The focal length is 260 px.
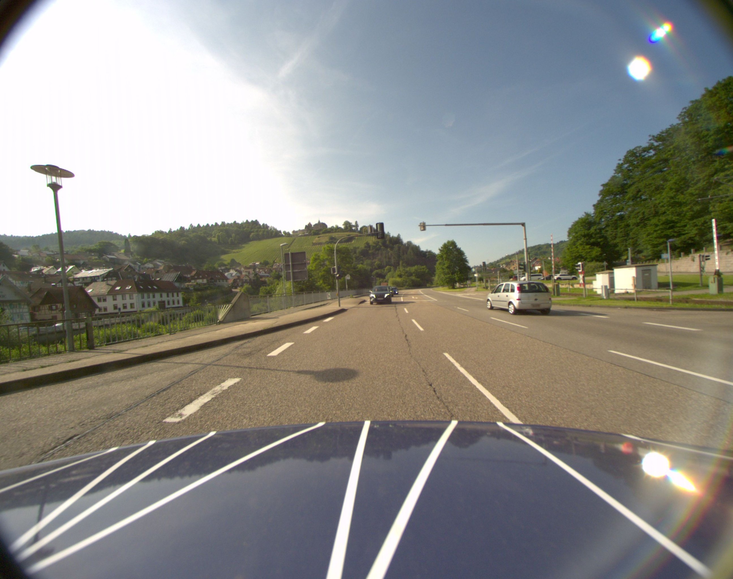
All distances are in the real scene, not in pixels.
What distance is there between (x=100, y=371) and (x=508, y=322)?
38.9ft

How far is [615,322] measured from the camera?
9107 mm

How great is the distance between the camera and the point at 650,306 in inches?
518

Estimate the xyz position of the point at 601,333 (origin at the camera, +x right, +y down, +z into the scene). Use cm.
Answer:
(667, 119, 736)

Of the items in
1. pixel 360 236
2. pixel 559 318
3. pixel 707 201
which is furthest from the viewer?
pixel 707 201

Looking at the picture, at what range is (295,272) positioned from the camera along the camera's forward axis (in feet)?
70.3

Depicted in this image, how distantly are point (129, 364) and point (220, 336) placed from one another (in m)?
3.28

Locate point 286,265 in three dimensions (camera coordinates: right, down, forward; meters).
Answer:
(-6.81, -2.24, 21.42)

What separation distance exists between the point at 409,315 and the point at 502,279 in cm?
3303

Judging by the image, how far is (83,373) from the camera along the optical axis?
533 cm

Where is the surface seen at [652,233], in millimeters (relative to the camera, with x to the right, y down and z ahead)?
(59206, -12098, 53483)

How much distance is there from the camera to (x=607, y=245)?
76.7 metres

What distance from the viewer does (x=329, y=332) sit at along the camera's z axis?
9706 millimetres

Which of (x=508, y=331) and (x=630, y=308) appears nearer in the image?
(x=508, y=331)

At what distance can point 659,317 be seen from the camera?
9.98 m

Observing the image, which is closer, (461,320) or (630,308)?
(461,320)

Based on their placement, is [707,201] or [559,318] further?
[707,201]

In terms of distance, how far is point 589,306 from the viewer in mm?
14685

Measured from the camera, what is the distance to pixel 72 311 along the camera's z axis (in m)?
64.2

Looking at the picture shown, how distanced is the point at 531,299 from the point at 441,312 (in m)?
4.13

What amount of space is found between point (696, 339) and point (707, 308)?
9.78 metres

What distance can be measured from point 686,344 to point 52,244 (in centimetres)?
1591

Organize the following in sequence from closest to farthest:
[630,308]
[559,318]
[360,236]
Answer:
[559,318]
[630,308]
[360,236]
